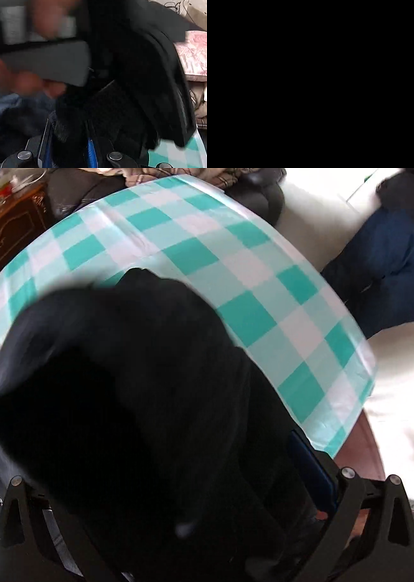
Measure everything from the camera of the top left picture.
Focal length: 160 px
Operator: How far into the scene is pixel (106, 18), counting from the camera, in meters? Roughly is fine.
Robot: Depth: 0.09 meters.
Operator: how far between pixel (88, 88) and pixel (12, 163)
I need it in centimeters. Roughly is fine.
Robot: The distance is about 8 centimeters.
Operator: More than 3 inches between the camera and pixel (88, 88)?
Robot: yes
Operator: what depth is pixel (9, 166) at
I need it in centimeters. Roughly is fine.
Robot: Roughly 6 centimeters from the viewpoint.
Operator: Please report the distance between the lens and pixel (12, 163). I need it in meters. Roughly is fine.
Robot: About 0.07 meters from the camera.
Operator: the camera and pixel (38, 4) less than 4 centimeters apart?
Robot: no
